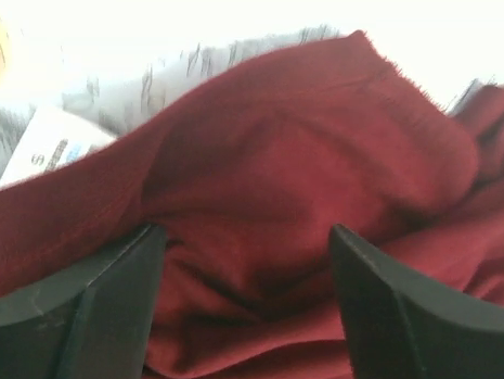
(1) Does the white label lie closer than 6.2 inches to the tips of the claw?
Solution: Yep.
(2) fingertips to the maroon cloth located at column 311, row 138 under 0.8 inches?
Solution: Nope.
